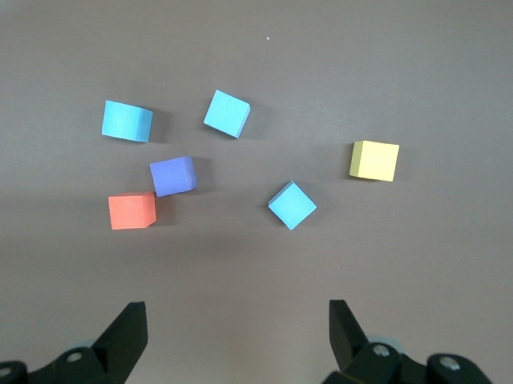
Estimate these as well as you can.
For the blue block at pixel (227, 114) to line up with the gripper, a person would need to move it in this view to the right.
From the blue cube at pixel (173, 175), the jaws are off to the right as seen in the photo.
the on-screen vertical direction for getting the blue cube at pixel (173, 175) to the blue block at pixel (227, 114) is up
